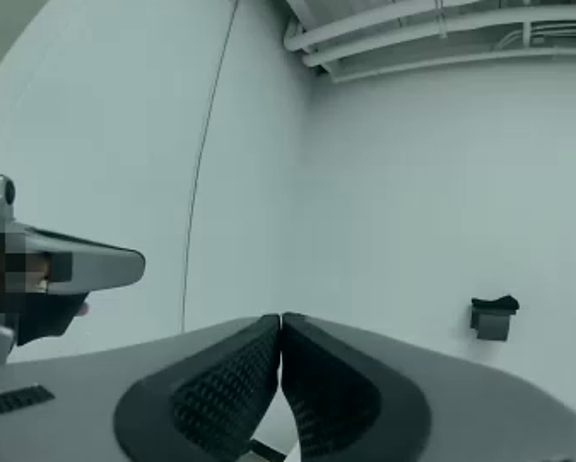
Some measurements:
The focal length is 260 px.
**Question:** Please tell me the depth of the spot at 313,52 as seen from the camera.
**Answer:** The depth is 1.50 m.

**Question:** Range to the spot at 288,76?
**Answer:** That's 1.54 m.

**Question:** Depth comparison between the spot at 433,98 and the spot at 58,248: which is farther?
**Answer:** The farther one is the spot at 433,98.

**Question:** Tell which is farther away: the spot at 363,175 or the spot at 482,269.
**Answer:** The spot at 363,175 is the farther one.

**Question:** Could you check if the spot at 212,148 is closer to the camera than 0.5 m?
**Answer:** No.

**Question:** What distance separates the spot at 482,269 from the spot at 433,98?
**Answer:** Around 1.05 m, point to point.

